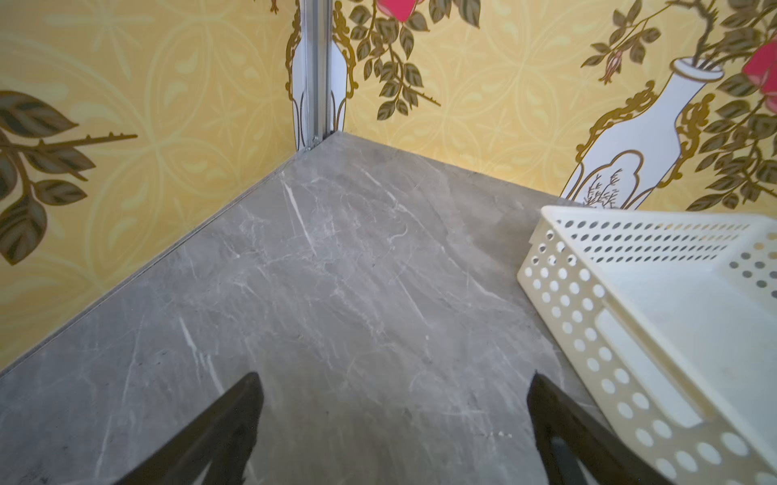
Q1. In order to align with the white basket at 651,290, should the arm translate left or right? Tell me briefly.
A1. right

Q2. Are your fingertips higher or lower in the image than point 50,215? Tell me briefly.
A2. The fingertips are lower in the image.

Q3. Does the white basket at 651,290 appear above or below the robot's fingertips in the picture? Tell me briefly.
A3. The white basket at 651,290 appears above the robot's fingertips in the picture.

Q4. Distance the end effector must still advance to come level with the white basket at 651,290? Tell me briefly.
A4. 190 mm or so.

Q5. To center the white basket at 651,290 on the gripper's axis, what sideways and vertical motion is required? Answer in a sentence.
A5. You'd move 302 mm to the right and 107 mm down.

